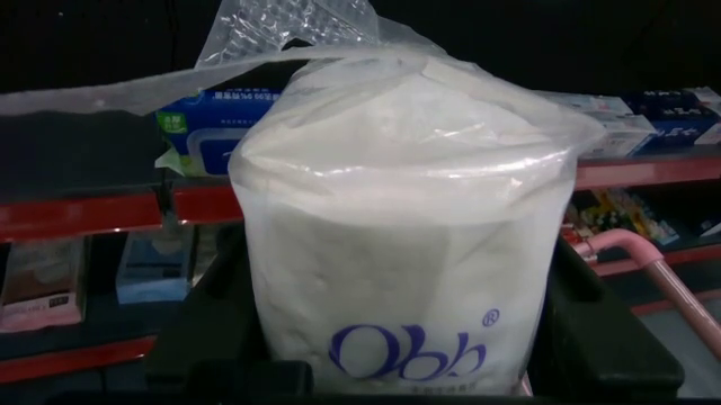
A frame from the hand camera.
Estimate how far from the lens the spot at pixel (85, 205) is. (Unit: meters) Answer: About 0.356 meters
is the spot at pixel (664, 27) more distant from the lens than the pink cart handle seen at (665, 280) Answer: Yes
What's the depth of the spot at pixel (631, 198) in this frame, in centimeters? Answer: About 104.8 centimeters
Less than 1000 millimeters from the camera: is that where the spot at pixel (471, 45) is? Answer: Yes
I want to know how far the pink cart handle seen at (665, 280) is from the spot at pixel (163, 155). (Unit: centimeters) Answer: About 62.1 centimeters
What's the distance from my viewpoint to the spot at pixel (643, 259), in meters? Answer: About 0.491 meters
